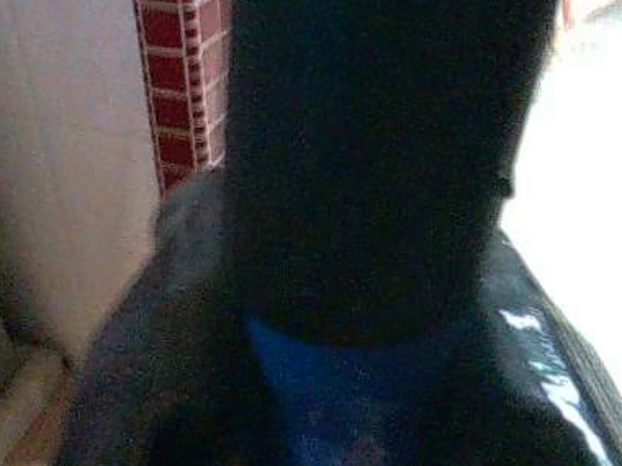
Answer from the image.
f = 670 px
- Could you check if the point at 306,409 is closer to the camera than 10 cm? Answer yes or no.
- Yes.
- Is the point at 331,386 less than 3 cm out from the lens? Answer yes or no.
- No.
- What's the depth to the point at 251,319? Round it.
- About 6 cm.
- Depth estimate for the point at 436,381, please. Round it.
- About 7 cm.
